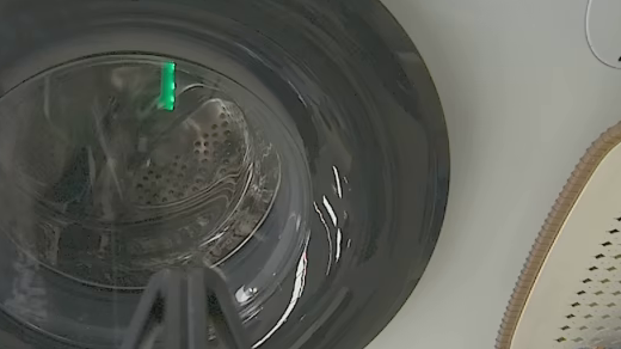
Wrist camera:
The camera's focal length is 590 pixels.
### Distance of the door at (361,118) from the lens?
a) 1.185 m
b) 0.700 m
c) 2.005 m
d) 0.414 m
d

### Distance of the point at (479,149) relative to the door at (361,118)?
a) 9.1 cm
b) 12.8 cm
b

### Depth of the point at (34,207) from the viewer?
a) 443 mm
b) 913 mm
a

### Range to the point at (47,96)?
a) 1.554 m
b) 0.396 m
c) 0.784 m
b

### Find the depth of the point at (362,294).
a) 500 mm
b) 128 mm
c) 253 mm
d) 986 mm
a

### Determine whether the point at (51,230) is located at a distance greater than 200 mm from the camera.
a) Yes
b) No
a

